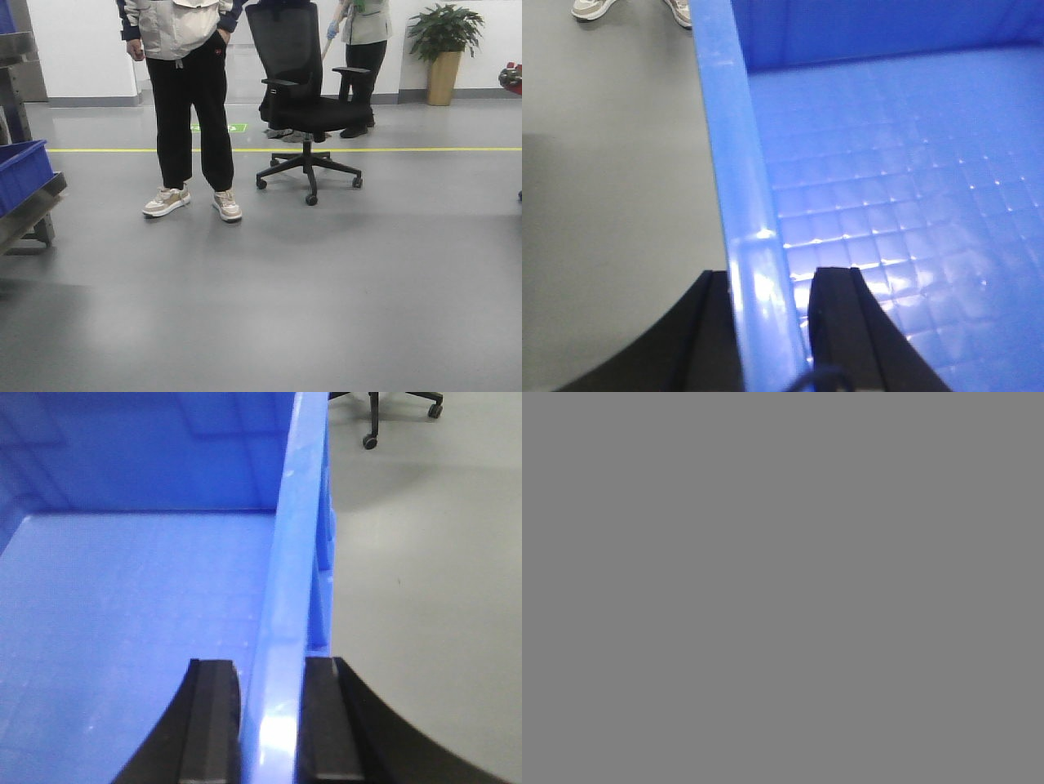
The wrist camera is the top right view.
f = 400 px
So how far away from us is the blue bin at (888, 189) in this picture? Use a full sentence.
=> The distance between the lens and the blue bin at (888, 189) is 28.7 centimeters.
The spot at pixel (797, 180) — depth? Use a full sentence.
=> The z-distance from the camera to the spot at pixel (797, 180) is 28.8 centimeters.
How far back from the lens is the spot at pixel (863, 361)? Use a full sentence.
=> Along the camera's viewing axis, the spot at pixel (863, 361) is 7.5 centimeters out.
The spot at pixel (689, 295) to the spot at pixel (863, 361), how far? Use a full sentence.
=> Measured in 3D, the distance from the spot at pixel (689, 295) to the spot at pixel (863, 361) is 4.3 centimeters.
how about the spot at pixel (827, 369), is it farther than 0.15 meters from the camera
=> No
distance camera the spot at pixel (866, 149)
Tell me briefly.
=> The spot at pixel (866, 149) sits 30.2 centimeters from the camera.
